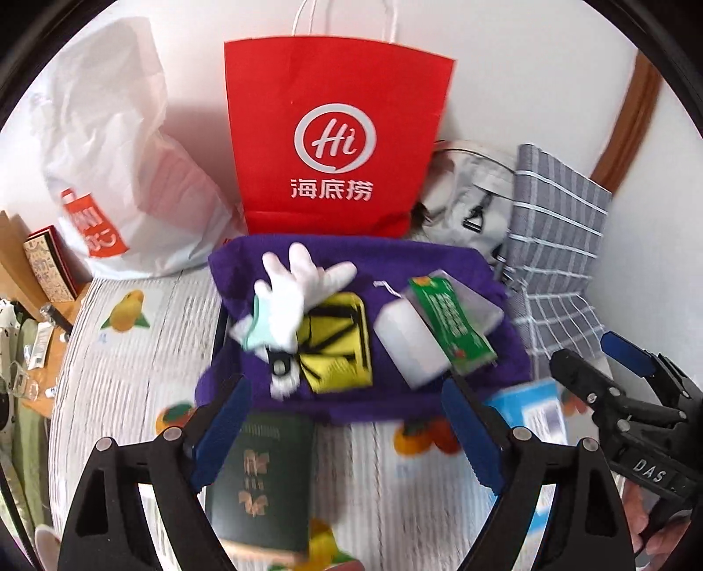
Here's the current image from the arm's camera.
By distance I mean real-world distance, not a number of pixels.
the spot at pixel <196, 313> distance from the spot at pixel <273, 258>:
12.6 cm
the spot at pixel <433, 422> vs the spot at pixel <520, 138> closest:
The spot at pixel <433, 422>
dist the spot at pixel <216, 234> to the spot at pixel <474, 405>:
34.1 cm
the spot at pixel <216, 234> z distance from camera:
31.5 cm
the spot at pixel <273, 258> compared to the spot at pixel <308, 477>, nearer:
The spot at pixel <308, 477>
